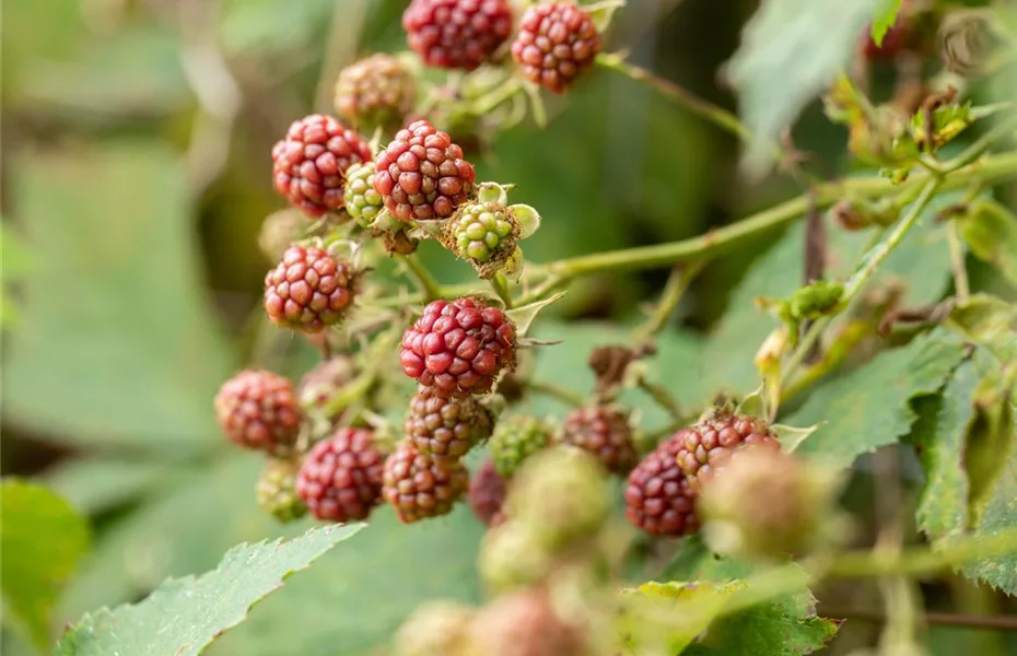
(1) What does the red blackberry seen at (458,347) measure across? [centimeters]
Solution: 1.5 centimeters
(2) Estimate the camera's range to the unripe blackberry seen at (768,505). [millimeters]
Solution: 159 millimeters
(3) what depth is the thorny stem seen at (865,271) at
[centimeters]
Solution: 22.0 centimeters
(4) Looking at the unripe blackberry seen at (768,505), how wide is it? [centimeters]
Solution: 1.3 centimeters
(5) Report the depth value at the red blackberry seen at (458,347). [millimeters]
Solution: 208 millimeters
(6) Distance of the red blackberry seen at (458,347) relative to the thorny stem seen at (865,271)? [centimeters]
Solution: 5.8 centimeters
